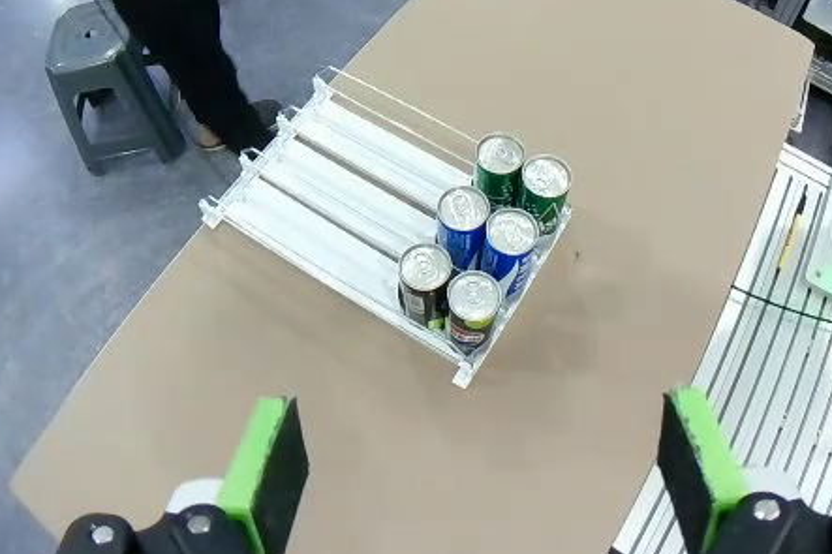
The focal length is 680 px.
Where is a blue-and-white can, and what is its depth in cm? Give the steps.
Position in the image: (511, 231)
Edges: (485, 249), (533, 257)
Size in the image = √((533 − 485)² + (257 − 249)²) = 49 px
Real size ≈ 4.7 cm
Depth = focal length × real size ÷ size in the image = 680 × 4.7 ÷ 49 = 65.2 cm
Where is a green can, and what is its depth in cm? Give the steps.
Position in the image: (545, 175)
Edges: (521, 189), (567, 200)
Size in the image = √((567 − 521)² + (200 − 189)²) = 47 px
Real size ≈ 4.9 cm
Depth = focal length × real size ÷ size in the image = 680 × 4.9 ÷ 47 = 70.9 cm
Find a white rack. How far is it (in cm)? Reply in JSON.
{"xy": [340, 194], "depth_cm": 81.4}
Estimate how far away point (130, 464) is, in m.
0.630
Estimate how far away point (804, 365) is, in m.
0.883
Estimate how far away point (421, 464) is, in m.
0.665
